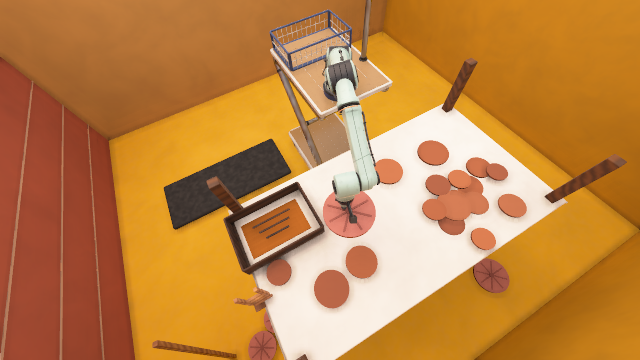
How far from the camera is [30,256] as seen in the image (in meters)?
1.311

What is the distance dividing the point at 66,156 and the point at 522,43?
3718mm

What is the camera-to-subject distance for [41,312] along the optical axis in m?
1.232

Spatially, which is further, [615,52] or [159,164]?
[159,164]

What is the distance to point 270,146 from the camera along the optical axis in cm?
238.3

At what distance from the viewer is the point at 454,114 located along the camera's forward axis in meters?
1.472

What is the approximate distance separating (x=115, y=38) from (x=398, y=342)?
3148 millimetres

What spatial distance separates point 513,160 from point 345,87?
1079mm

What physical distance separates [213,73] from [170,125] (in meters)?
0.738

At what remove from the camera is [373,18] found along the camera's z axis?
3073mm

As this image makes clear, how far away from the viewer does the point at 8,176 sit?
55.40 inches

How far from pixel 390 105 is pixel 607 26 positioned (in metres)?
1.509

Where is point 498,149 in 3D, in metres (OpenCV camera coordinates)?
(0.974, -0.166, 1.329)

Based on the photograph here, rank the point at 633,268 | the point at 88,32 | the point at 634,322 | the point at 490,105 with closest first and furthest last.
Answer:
the point at 634,322 < the point at 633,268 < the point at 88,32 < the point at 490,105

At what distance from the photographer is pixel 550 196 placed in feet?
3.779

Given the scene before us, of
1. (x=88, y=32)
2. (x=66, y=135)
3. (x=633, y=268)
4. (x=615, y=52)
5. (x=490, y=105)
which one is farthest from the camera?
(x=490, y=105)

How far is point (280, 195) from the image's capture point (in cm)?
124.0

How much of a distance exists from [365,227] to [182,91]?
259.7 centimetres

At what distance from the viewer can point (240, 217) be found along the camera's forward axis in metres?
1.211

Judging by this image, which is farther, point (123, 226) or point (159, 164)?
point (159, 164)

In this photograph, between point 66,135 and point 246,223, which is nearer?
point 246,223

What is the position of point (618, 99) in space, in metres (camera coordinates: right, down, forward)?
(1.969, -0.531, 1.607)

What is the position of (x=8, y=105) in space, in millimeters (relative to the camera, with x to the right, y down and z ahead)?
(-2096, -501, 1639)
